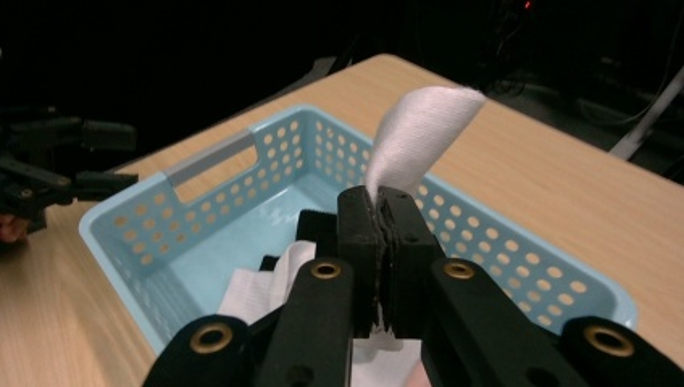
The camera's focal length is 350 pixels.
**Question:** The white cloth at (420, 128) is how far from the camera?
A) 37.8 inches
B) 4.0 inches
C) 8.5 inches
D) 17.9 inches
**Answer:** B

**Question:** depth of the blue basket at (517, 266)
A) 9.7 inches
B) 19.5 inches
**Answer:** A

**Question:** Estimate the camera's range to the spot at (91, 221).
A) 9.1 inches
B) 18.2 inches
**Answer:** A

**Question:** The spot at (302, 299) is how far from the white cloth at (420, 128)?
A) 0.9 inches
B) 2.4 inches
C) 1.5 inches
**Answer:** B

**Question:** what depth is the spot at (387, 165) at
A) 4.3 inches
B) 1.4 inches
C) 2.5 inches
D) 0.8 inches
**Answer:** A

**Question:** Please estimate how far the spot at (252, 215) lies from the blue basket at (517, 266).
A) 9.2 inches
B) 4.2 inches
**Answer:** A

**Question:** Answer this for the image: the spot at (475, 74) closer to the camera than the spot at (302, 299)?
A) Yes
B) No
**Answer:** B

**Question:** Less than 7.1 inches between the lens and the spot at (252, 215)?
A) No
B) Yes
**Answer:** A

